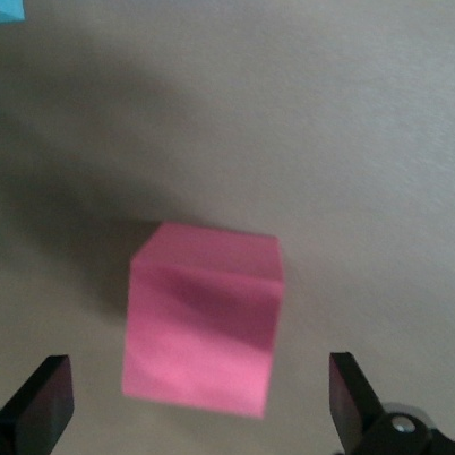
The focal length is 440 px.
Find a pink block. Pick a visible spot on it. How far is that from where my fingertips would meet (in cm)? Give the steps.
Where the fingertips would meet: pixel (201, 359), depth ≈ 16.4 cm
Pink block: pixel (206, 285), depth ≈ 16.3 cm
Ahead = object depth − fingertip depth = 16.3 − 16.4 = -0.1 cm
Right of the fingertips ≈ 0.2 cm
Down from the fingertips ≈ -2.8 cm
Distance = √(ahead² + right² + down²) = √((-0.1)² + 0.2² + (-2.8)²) = 2.8 cm
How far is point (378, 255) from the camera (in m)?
0.219
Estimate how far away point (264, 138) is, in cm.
21.1
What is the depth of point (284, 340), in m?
0.231
